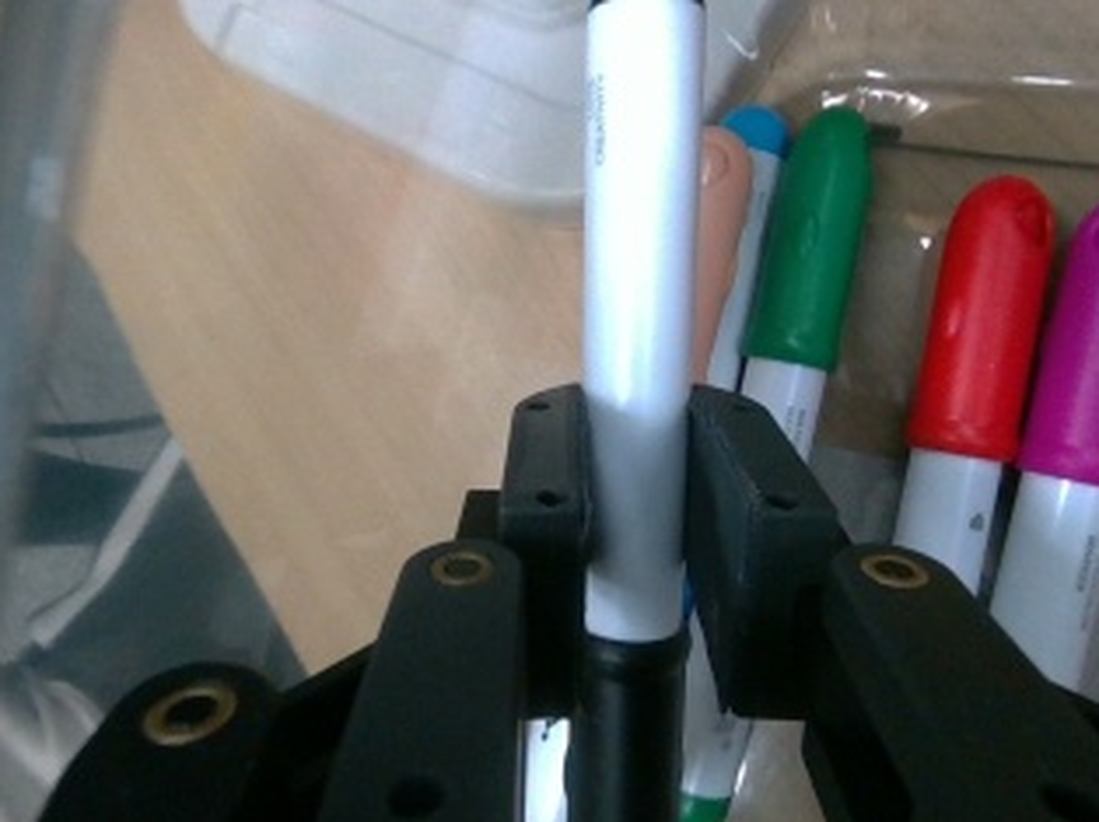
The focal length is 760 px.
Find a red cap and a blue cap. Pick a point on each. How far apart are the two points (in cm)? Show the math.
Red cap: at (999, 236), depth ~ 12.6 cm
Blue cap: at (754, 120), depth ~ 14.5 cm
Offset across the image ~ 4.5 cm
Depth offset = 14.5 - 12.6 = 1.9 cm
Straight-line distance = sqrt(offset across the image**2 + depth offset**2) = sqrt(4.5**2 + 1.9**2) = 4.9 cm
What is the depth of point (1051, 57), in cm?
14.0
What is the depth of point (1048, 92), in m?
0.140
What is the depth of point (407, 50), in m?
0.184
